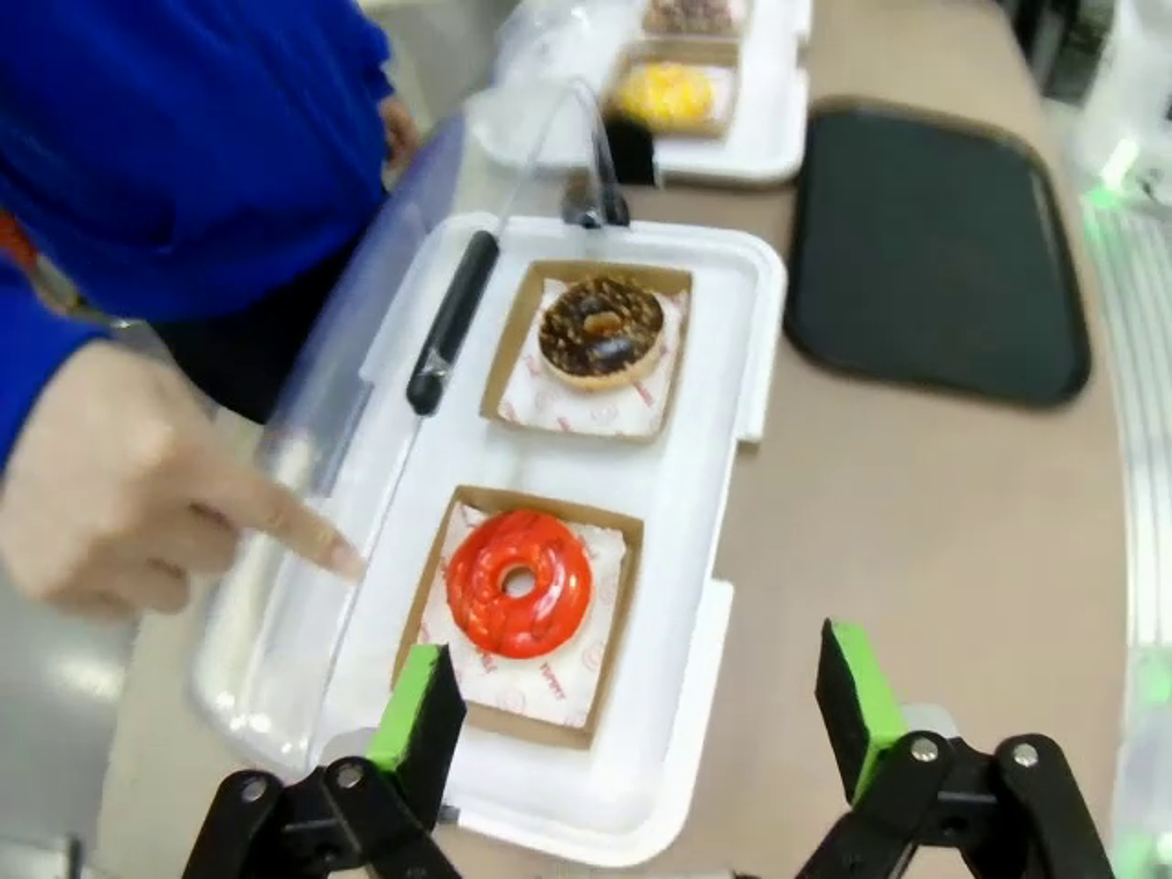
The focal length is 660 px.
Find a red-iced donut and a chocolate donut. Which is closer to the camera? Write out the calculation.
Red-iced donut: at (526, 627), depth: about 38.0 cm
Chocolate donut: at (599, 337), depth: about 46.7 cm
Depths: 38.0 < 46.7
Closer: red-iced donut
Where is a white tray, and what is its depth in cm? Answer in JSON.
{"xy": [608, 804], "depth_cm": 35.6}
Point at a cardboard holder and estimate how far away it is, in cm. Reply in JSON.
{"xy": [489, 502], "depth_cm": 43.3}
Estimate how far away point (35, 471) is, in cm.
16.5
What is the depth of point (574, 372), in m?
0.461
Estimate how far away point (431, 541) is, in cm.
45.4
